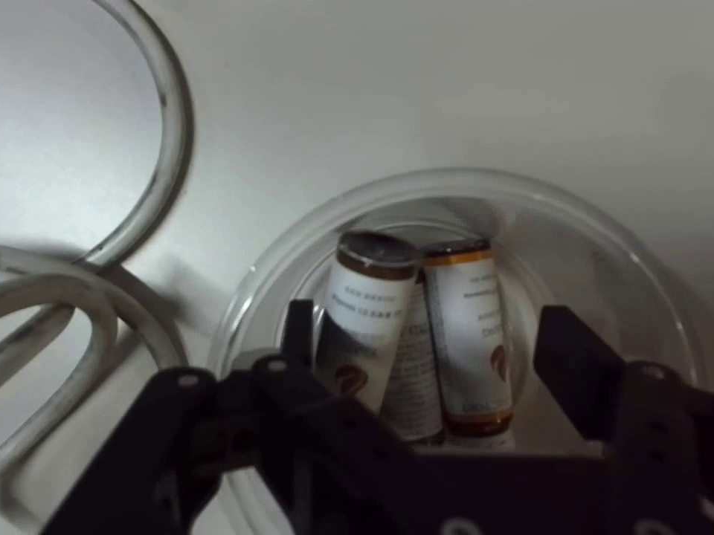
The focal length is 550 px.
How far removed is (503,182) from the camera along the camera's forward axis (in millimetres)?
203

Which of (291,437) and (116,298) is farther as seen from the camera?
(116,298)

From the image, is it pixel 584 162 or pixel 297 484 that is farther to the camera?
pixel 584 162

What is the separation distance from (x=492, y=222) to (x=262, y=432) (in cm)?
12.3

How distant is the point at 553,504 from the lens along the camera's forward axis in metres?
0.09

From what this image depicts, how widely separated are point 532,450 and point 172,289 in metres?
0.15

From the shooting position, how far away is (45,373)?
0.20 metres

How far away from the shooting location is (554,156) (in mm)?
203

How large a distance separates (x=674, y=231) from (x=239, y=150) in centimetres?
16.2

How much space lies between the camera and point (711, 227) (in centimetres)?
20.6

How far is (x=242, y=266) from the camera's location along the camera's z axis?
203mm

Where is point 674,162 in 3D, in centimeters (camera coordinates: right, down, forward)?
(11.5, -3.8, 20.4)

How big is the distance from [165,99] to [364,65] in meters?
0.07

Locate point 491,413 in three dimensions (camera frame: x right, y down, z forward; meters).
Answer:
(0.046, 0.050, 0.189)

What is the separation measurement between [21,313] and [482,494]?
0.19 meters

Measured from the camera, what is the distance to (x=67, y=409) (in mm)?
199

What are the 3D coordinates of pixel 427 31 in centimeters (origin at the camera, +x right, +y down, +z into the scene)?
(2.5, -8.6, 20.1)

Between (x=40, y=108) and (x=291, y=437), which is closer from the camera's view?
(x=291, y=437)

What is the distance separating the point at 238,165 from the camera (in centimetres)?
20.2

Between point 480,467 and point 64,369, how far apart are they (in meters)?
0.17

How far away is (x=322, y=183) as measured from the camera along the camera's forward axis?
7.97 inches
